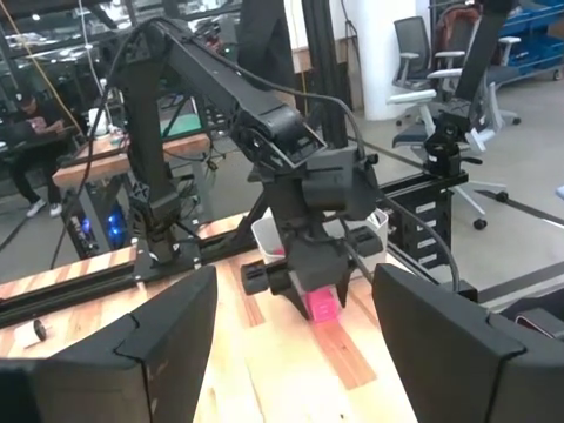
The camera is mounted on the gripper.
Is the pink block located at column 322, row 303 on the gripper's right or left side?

right

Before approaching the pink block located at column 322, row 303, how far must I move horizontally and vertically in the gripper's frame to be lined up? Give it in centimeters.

right by 6.5; down by 23.2

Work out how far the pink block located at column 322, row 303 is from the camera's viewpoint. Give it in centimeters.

51.3

